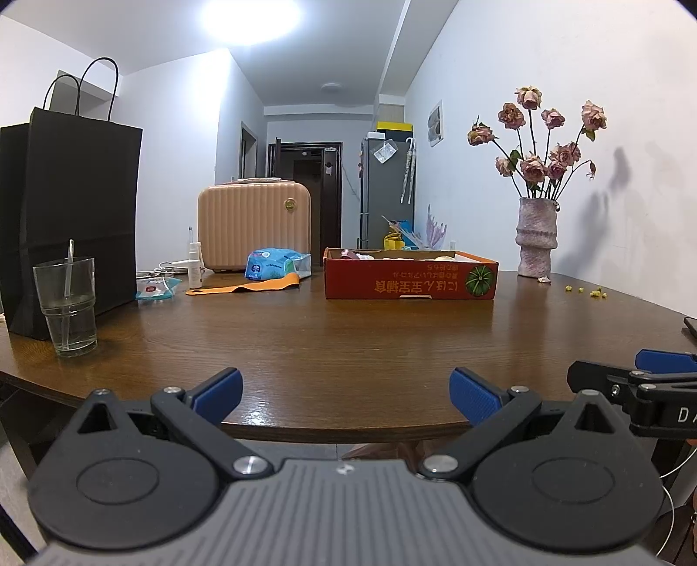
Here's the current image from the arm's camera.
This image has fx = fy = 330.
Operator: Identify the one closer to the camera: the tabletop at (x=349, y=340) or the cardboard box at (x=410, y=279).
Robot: the tabletop
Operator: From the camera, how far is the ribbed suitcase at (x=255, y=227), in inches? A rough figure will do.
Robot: 32 in
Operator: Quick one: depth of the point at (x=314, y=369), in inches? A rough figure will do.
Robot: 12 in
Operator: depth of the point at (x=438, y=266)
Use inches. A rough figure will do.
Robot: 22 in
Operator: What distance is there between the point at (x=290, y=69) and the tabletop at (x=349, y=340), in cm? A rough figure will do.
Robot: 392 cm
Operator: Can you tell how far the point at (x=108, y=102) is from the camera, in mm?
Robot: 2452 mm
